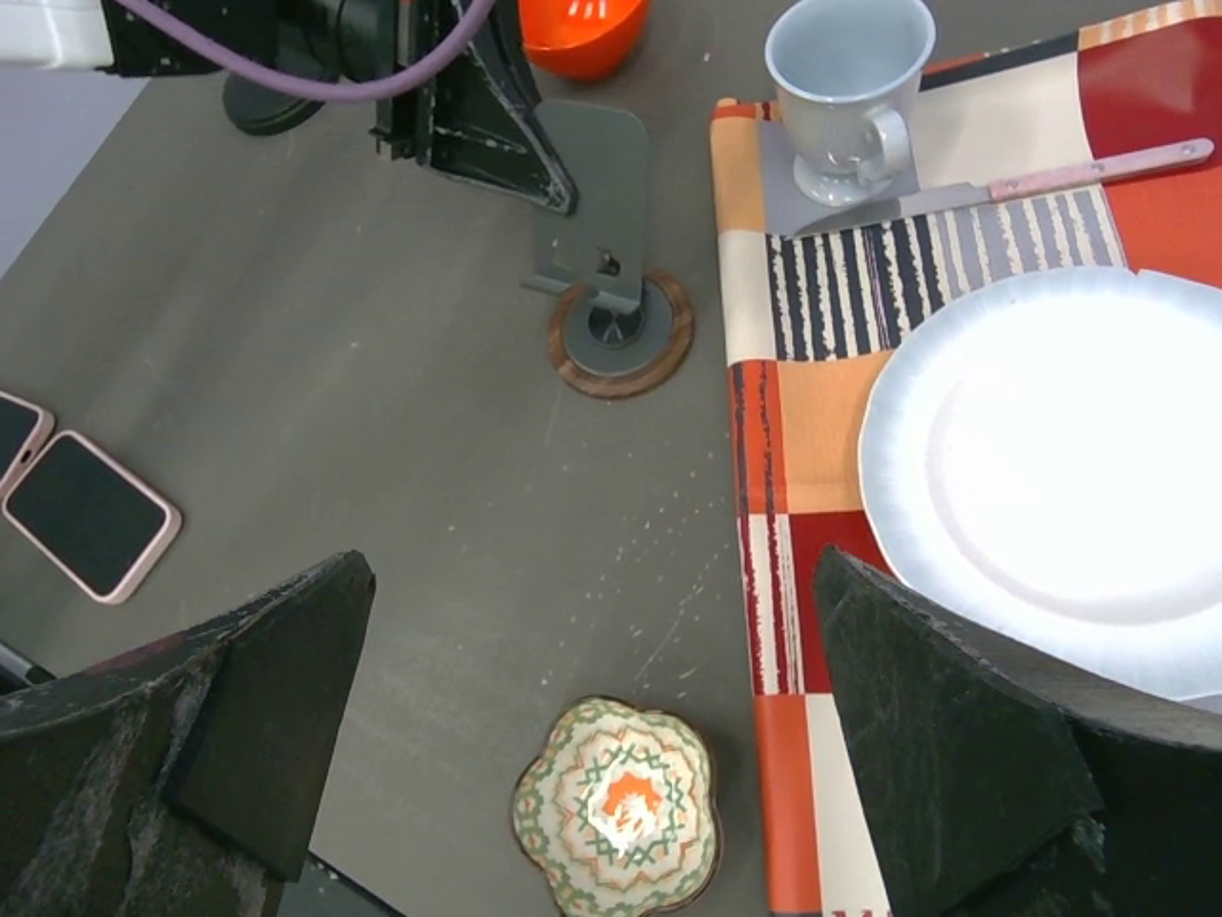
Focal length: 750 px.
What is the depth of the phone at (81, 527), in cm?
49.8
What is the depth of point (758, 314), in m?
0.441
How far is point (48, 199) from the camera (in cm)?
70.6
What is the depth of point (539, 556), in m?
0.434
